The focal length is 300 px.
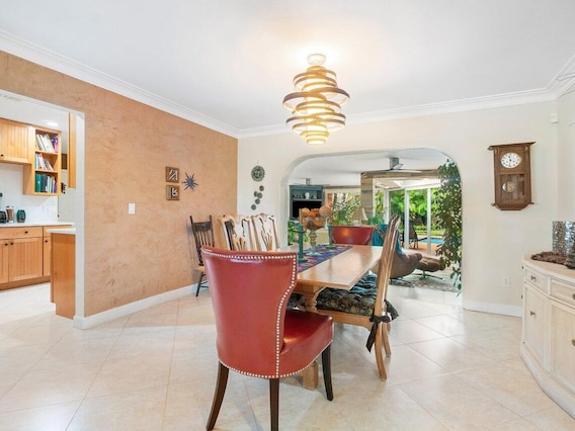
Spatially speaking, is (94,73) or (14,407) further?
(94,73)

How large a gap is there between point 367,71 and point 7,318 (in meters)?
4.44

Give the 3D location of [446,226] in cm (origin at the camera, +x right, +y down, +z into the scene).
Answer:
(211, 14, 396)

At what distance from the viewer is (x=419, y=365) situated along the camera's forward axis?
226cm

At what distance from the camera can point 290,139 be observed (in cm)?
465

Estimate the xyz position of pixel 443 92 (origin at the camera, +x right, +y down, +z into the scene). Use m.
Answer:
(1.74, -1.37, 3.32)

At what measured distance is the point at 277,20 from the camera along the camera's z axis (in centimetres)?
206

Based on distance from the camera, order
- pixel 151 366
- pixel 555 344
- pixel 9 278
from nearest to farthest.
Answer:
pixel 555 344
pixel 151 366
pixel 9 278

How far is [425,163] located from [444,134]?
3662 mm

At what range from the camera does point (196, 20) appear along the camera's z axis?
2.10 m

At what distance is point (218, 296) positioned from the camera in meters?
1.51

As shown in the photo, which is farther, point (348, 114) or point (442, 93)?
point (348, 114)

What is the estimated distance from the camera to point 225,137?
4.76 metres

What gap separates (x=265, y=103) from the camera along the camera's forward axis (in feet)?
12.2

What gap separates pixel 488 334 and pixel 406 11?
9.41 feet

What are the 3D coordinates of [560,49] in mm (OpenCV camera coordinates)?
(2221, -1356, 2430)

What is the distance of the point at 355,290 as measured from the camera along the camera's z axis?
239cm

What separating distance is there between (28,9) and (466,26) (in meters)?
2.99

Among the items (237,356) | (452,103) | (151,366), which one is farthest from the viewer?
(452,103)

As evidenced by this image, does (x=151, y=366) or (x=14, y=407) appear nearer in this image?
(x=14, y=407)

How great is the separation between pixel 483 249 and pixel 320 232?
204 inches

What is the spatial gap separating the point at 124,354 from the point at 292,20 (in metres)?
2.81

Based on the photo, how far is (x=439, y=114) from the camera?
12.2 ft
